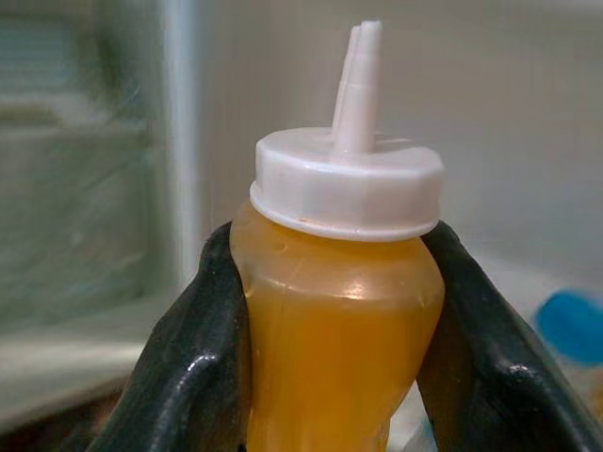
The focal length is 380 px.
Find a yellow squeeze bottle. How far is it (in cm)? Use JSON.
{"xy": [344, 286], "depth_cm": 5.7}
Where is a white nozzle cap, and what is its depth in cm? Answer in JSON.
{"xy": [346, 183], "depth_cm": 5.6}
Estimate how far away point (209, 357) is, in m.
0.055
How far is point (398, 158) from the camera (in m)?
0.062
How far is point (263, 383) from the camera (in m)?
0.068
